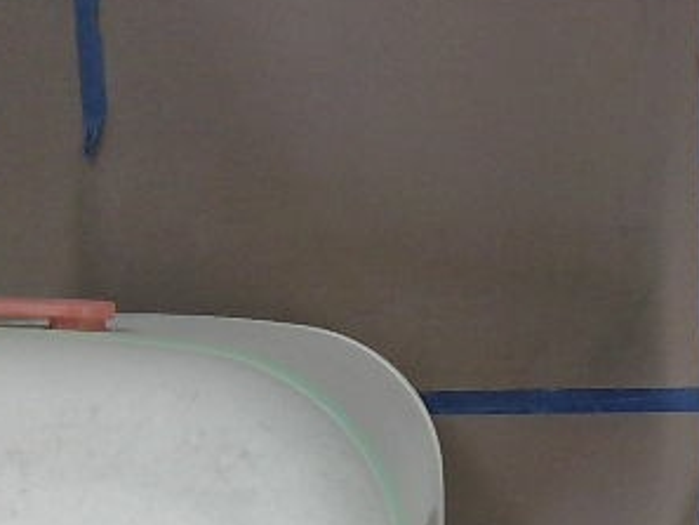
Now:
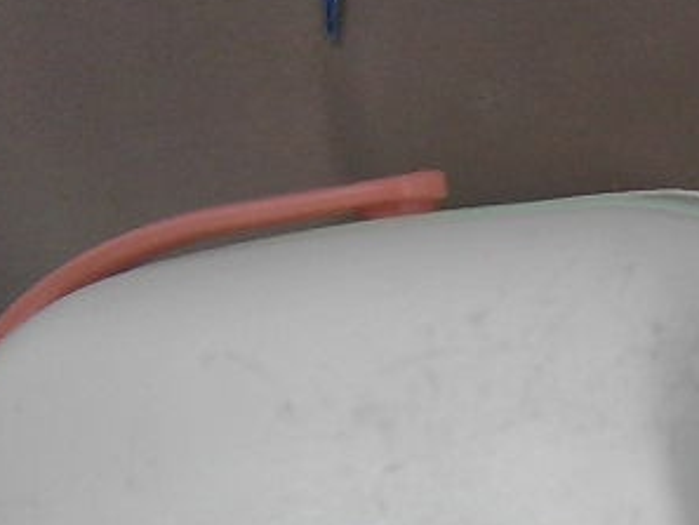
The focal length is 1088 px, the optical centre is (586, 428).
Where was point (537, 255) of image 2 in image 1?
[141, 378]
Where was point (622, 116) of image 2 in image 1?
[301, 263]
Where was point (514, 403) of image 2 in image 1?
[108, 464]
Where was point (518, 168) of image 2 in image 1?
[218, 285]
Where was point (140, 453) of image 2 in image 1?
out of view
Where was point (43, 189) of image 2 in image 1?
out of view
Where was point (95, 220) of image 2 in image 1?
out of view
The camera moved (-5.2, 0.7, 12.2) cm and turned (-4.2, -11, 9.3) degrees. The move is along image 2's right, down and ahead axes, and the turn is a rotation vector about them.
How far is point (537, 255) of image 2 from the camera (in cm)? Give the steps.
Match in image 1: (141, 378)
Lens distortion: small
Without the rotation = (141, 378) rotated by (4.2, 11, -9.3) degrees = (359, 355)
Disparity in x = 359 - 537 = -178 px
Pixels from centre = 359 - 586 = -227 px
Depth = (focal length * move right - pixels from centre * move ahead) / disparity = (1088 * (-5.2) - (-227) * 12.2) / (-178) = (-5657.6 - (-2769.4)) / (-178) = -2888.2 / (-178) = 16.2 cm
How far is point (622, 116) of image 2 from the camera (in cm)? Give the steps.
Match in image 1: (301, 263)
Lens distortion: small
Without the rotation = (301, 263) rotated by (4.2, 11, -9.3) degrees = (485, 218)
Disparity in x = 485 - 622 = -137 px
Pixels from centre = 485 - 586 = -101 px
Depth = (focal length * move right - pixels from centre * move ahead) / disparity = (1088 * (-5.2) - (-101) * 12.2) / (-137) = (-5657.6 - (-1232.2)) / (-137) = -4425.4 / (-137) = 32.3 cm
